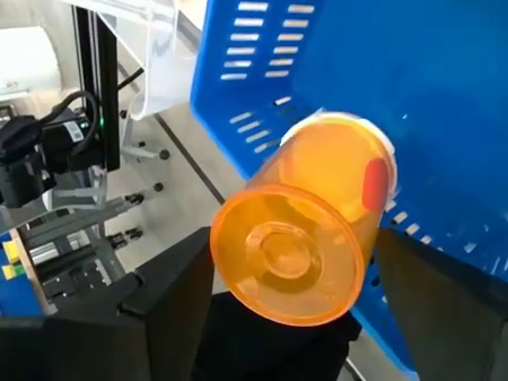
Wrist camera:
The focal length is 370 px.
<question>I'm aiming for the blue basket at [488, 109]: left or right from here?</question>
<answer>right</answer>
<question>I need the approach-axis distance from the fingertips to the blue basket at [488, 109].</question>
<answer>approximately 37 millimetres</answer>
<question>The distance from the gripper fingertips to the orange pill bottle at [303, 245] is what?</question>
<answer>approximately 16 millimetres</answer>
